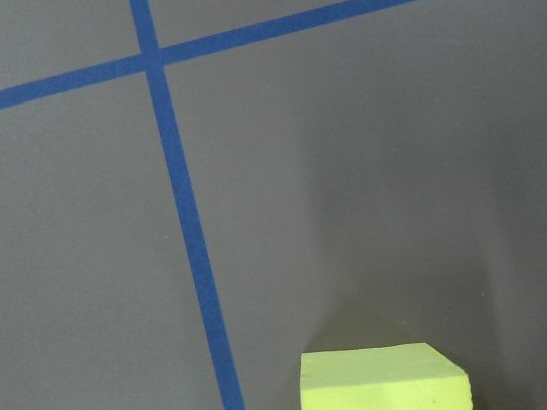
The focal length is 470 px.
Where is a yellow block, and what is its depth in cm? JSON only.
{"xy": [405, 386], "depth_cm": 16.4}
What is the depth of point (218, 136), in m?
0.244
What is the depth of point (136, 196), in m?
0.241
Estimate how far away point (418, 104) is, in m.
0.245
